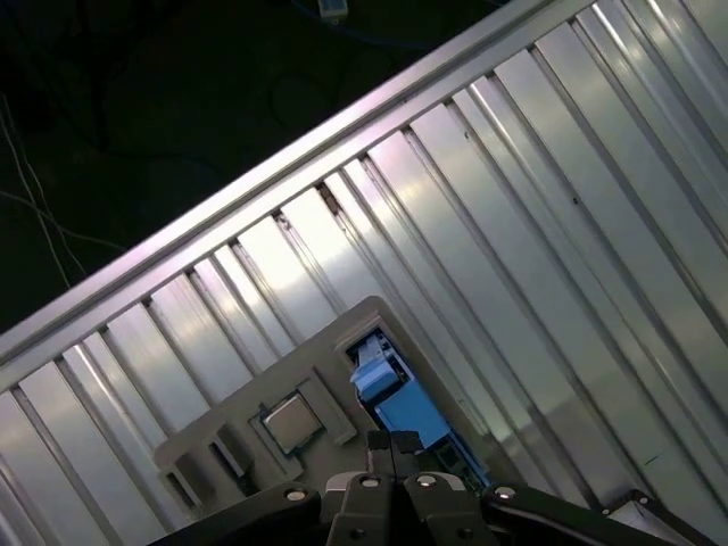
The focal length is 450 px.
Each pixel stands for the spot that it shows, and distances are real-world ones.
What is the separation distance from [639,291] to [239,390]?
12.61 inches

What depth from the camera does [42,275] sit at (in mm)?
1169

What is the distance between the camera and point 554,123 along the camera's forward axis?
356mm

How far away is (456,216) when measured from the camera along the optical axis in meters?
0.352

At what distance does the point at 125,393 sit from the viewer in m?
0.342

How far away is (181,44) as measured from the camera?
3.832ft

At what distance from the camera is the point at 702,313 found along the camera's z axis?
0.352 metres

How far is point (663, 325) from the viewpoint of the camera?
35.3cm

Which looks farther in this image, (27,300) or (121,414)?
(27,300)

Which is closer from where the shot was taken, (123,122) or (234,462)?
(234,462)

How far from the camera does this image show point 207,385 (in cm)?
34.4

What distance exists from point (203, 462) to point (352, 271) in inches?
7.07

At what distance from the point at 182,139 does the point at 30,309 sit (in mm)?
600

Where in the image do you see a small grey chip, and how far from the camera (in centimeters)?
(292,421), 32.6 centimeters

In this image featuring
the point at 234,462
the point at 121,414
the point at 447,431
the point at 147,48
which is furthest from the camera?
the point at 147,48

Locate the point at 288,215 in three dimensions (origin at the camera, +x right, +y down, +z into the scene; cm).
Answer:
(-5.6, -4.8, 34.9)

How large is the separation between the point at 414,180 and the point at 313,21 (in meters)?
1.039

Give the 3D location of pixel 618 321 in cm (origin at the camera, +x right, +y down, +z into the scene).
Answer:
(20.1, 3.4, 35.1)
